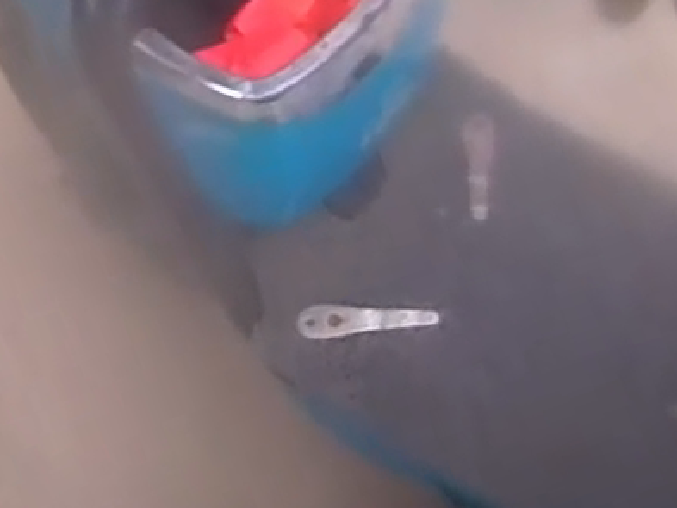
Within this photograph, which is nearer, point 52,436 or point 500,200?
point 500,200

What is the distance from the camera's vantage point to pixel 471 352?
726 millimetres

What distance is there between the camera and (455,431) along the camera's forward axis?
2.371 feet

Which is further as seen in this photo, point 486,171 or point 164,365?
point 164,365

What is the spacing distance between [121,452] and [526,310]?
19.35 inches

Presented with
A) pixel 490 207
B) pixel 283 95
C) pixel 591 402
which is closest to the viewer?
pixel 283 95

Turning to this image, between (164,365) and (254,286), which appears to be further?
(164,365)

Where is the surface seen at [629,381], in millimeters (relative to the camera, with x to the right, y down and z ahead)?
(194, 85, 690)

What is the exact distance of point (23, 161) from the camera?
1.195m

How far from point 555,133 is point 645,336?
18.9 cm

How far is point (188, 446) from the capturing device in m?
1.050

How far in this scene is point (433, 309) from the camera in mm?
746

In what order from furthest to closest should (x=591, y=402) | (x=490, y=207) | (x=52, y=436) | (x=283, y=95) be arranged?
1. (x=52, y=436)
2. (x=490, y=207)
3. (x=591, y=402)
4. (x=283, y=95)

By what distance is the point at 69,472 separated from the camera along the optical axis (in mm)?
1038

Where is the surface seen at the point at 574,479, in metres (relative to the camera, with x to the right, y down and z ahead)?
(0.153, 0.147, 0.675)

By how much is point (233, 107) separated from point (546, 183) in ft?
0.992

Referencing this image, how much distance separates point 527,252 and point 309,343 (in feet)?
0.558

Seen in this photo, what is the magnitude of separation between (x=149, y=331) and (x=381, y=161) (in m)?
0.393

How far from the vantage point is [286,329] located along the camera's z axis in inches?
29.07

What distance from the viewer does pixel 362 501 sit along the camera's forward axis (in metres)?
1.007

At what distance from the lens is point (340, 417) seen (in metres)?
0.747

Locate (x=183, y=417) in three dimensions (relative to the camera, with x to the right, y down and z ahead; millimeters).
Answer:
(-153, 162, 1059)

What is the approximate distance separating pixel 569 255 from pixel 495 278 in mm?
57
